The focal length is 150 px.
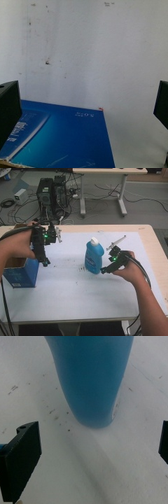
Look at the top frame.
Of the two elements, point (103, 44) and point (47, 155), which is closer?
point (47, 155)

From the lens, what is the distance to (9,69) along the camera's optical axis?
281 millimetres

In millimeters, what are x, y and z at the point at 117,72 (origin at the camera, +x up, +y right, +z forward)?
(21, 59, 278)

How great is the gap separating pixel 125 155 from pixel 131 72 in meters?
0.170

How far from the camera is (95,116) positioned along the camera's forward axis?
0.263 meters

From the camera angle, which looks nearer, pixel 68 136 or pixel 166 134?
pixel 68 136

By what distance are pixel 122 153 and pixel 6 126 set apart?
0.937ft

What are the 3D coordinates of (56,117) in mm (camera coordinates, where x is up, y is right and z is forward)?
(-53, -44, 237)

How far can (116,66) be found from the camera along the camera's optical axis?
0.903ft

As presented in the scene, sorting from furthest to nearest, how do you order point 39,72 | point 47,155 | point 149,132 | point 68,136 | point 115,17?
point 149,132, point 39,72, point 115,17, point 68,136, point 47,155

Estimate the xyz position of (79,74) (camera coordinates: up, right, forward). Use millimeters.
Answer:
(17, -9, 280)

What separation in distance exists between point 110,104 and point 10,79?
19.7 cm

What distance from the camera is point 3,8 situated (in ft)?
0.845

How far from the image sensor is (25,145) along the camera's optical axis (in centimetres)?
16.4

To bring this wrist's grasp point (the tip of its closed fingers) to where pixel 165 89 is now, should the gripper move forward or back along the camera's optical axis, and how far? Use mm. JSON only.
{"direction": "back", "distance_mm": 18}

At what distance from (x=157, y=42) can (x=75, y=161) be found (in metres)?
0.229

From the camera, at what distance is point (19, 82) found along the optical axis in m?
0.286

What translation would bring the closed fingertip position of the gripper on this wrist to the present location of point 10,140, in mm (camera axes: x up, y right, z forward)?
(-57, -86, 53)

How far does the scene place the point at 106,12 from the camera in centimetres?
25.6

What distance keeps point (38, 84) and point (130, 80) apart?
6.76 inches

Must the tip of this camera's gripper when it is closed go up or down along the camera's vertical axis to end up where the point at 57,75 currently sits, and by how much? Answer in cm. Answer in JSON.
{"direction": "up", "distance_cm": 2.2}

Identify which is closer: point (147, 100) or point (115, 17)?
point (115, 17)

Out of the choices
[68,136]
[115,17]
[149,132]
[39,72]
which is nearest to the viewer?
[68,136]

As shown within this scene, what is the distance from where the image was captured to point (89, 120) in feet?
0.809

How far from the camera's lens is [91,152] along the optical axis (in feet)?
0.560

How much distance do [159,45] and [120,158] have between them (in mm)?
231

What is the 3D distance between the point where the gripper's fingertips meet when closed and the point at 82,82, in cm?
16.9
